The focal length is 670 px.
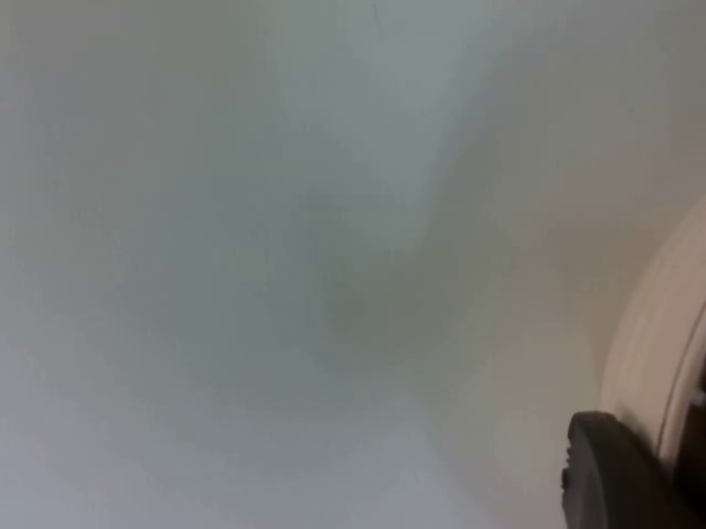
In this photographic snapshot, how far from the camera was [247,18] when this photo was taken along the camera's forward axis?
145mm

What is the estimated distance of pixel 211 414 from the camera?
0.157 m

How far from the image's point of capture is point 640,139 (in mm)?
162

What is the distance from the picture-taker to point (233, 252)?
152 mm

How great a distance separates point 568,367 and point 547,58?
74mm

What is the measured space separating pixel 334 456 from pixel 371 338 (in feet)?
0.099

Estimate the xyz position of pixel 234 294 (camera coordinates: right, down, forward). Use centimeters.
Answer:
(-2.8, 0.4, 15.4)

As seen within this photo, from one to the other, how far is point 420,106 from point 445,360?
6.0cm

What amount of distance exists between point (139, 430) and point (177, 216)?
1.96 inches

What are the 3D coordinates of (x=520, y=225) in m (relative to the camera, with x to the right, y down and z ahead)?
(0.039, -0.012, 0.161)

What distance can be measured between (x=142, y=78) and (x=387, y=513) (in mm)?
115

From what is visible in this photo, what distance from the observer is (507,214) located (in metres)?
0.160

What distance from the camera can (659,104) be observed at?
0.529 feet

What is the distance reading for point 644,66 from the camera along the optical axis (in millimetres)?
159

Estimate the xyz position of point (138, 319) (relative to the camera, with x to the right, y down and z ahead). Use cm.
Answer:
(-4.9, 0.9, 15.1)

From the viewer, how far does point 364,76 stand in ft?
0.494

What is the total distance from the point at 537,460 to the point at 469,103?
0.089 metres

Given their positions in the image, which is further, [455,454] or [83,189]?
[455,454]

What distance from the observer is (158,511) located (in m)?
0.159
